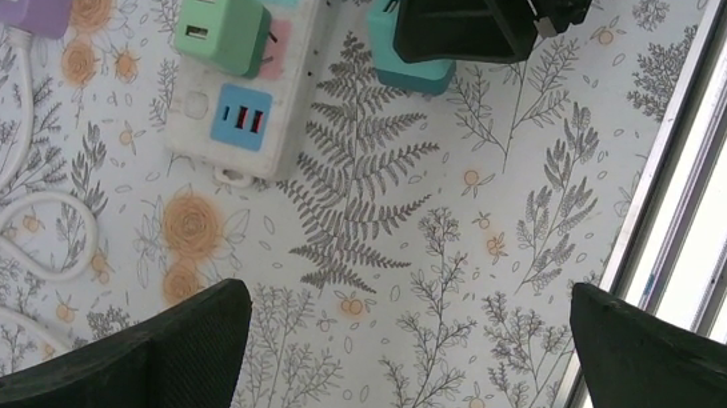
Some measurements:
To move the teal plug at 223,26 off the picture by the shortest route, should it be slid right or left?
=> Left
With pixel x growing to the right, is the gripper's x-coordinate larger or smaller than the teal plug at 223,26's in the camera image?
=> Larger
